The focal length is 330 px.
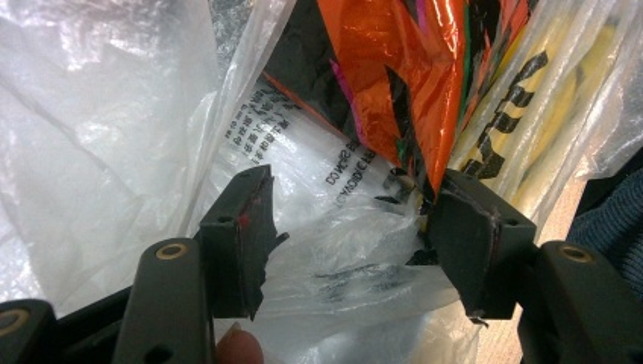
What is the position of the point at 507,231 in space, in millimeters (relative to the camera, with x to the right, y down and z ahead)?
(40, 11, 70)

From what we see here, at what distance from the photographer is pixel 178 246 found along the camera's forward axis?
7.2 cm

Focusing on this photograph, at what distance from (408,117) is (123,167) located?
0.396 ft

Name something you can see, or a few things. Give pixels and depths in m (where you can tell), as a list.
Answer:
- yellow printed packet (533, 99)
- orange snack packet (395, 69): 0.107 m

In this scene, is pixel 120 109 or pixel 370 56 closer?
pixel 370 56

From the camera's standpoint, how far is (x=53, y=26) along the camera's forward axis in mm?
145

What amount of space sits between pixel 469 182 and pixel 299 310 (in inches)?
2.63

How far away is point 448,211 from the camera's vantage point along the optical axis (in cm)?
9.0

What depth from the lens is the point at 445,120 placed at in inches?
3.51

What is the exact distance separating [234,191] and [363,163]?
0.169 feet

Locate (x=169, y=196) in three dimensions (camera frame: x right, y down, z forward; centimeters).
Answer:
(-6.2, 0.6, 13.4)

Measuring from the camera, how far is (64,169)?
0.458 feet

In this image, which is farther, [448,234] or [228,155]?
[228,155]

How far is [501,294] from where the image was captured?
2.94 inches

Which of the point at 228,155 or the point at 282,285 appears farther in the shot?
the point at 228,155

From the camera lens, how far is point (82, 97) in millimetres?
144

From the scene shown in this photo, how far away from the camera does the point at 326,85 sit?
0.415ft

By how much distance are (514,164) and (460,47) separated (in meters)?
0.069
